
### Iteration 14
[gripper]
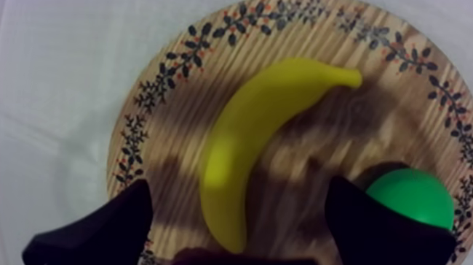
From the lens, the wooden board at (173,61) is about 20 cm away.
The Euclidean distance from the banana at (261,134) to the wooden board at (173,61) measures 8 cm.

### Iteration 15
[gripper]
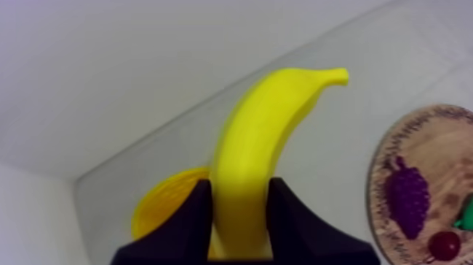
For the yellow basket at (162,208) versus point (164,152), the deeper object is point (164,152).
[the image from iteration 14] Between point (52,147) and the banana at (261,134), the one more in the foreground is the banana at (261,134).
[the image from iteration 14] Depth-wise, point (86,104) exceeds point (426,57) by 6 cm.
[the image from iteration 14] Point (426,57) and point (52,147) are 34 cm apart.
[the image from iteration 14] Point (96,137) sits 23 cm from the camera.
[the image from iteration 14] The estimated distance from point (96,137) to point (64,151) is 5 cm.
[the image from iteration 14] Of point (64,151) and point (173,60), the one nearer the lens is point (173,60).
